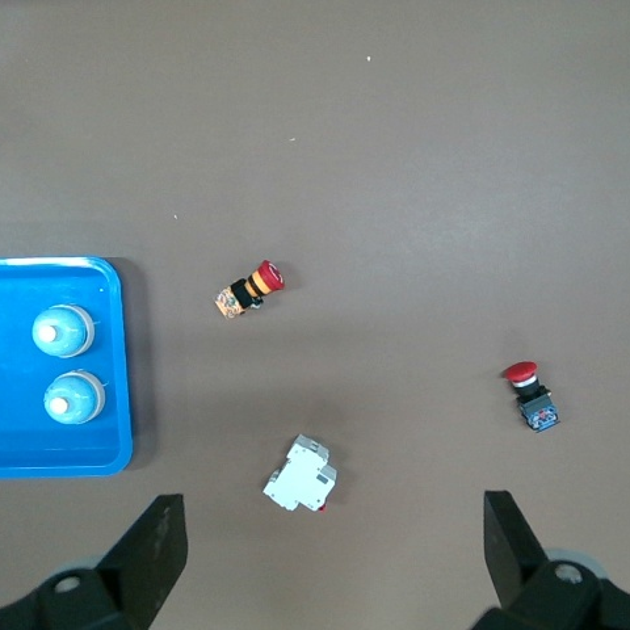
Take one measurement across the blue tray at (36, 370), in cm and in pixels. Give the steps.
Real size ≈ 26.4 cm
Edge pixels: (34, 259), (39, 477)
Apparent size = √((39 − 34)² + (477 − 259)²) = 218 px
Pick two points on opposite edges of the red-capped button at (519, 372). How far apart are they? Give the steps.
Real size ≈ 3.6 cm
Edge pixels: (506, 377), (536, 367)
Apparent size = √((536 − 506)² + (377 − 367)²) = 32 px
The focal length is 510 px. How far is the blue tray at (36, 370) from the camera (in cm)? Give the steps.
Distance = focal length × real size / apparent size = 510 × 26.4 / 218 = 61.8 cm
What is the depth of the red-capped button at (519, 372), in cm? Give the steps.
Distance = focal length × real size / apparent size = 510 × 3.6 / 32 = 57.4 cm
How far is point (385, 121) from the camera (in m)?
0.59
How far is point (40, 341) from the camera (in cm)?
58.3
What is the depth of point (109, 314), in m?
0.62
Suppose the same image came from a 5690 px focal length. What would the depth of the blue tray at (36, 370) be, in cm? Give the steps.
Distance = focal length × real size / apparent size = 5690 × 26.4 / 218 = 689.1 cm
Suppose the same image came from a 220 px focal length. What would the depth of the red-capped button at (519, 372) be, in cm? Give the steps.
Distance = focal length × real size / apparent size = 220 × 3.6 / 32 = 24.8 cm
